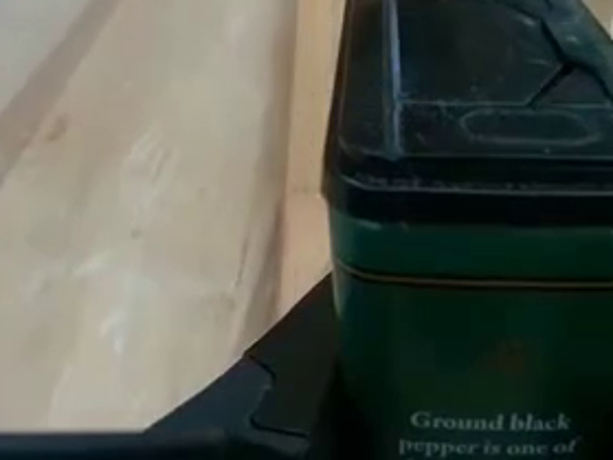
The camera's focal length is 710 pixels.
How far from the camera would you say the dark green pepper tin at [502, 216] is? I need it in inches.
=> 2.3 inches
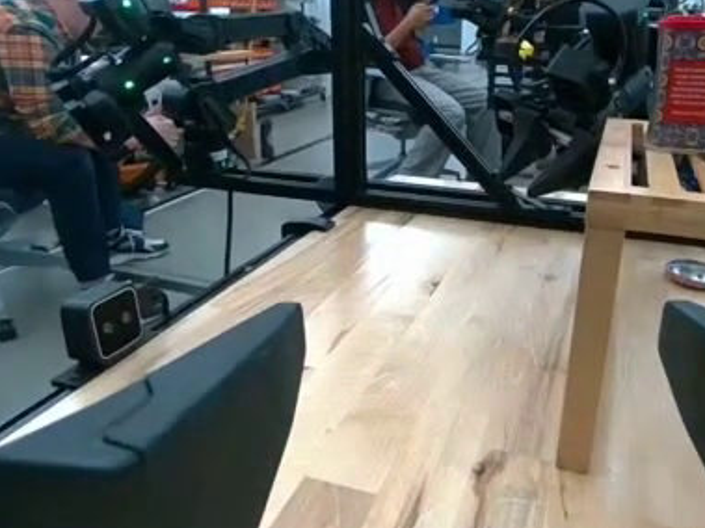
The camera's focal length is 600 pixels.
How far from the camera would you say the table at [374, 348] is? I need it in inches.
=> 17.4 inches
